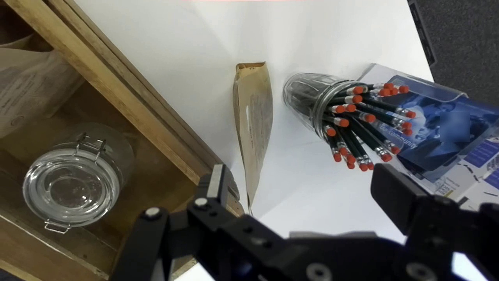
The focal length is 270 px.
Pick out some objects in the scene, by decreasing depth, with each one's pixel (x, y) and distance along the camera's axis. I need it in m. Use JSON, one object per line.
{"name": "wooden drawer", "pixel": [76, 104], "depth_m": 0.366}
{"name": "glass jar", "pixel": [308, 95], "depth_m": 0.327}
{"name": "pencil", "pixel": [361, 132], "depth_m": 0.310}
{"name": "glass jar", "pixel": [76, 182], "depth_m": 0.300}
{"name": "pencil", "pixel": [331, 141], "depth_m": 0.286}
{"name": "pencil", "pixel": [388, 144], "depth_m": 0.285}
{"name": "pencil", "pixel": [393, 121], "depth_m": 0.278}
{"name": "pencil", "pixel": [400, 111], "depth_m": 0.274}
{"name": "brown paper bag", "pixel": [252, 96], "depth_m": 0.270}
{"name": "pencil", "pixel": [330, 131], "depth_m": 0.258}
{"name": "pencil", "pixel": [374, 93], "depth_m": 0.254}
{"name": "brown paper bag", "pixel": [35, 80], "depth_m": 0.254}
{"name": "pencil", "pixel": [338, 121], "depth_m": 0.251}
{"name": "pencil", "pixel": [349, 99], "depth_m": 0.250}
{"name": "pencil", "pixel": [338, 109], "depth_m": 0.250}
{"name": "pencil", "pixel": [367, 117], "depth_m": 0.245}
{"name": "pencil", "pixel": [349, 107], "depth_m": 0.245}

